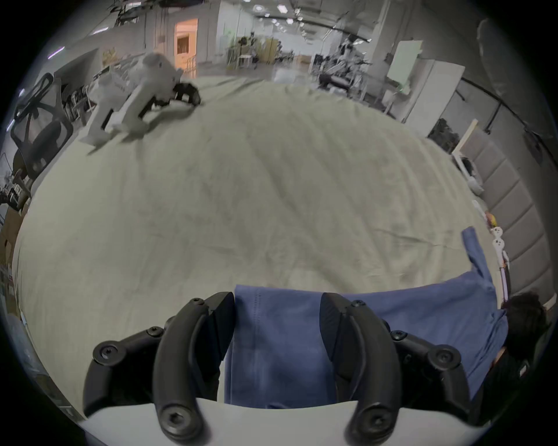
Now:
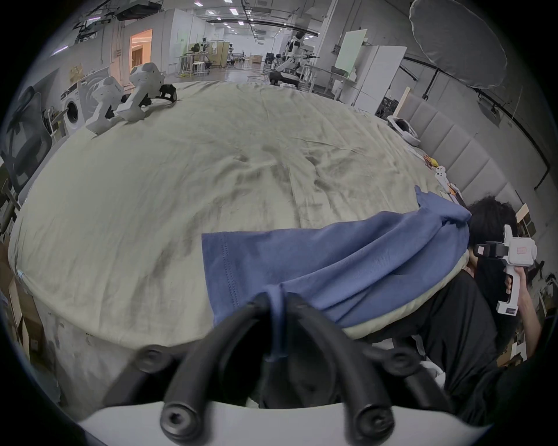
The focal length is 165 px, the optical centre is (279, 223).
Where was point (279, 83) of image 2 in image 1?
[329, 86]
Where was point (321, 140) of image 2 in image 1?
[415, 229]
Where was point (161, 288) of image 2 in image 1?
out of view
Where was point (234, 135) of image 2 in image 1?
[277, 225]
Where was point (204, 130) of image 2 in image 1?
[217, 197]
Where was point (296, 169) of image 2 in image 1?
hidden
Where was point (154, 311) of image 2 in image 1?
out of view
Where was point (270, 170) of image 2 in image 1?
hidden
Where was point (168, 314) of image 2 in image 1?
out of view
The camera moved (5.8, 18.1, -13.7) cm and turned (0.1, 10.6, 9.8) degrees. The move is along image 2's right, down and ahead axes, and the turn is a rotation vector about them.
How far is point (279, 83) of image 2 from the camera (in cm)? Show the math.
Match in image 1: (329, 86)
Lens distortion: too large to triangulate
Estimated depth ~ 278.6 cm
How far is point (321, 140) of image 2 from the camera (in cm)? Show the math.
Match in image 1: (415, 229)
Lens distortion: too large to triangulate
Estimated depth ~ 35.8 cm
